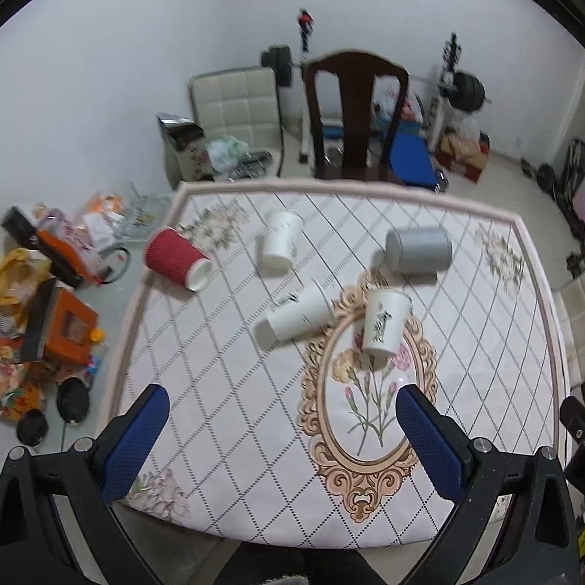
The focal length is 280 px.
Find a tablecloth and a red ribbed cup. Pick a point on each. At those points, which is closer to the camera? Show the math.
Tablecloth: at (481, 342), depth ~ 38.8 cm
Red ribbed cup: at (177, 259), depth ~ 43.4 cm
Comparison: 38.8 < 43.4
Closer to the camera: tablecloth
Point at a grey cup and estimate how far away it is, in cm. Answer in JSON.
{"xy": [418, 250], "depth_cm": 39.9}
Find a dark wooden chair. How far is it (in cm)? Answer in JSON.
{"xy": [353, 113], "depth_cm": 88.4}
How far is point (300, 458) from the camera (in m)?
0.344
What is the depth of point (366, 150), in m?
1.011
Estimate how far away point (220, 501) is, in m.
0.320
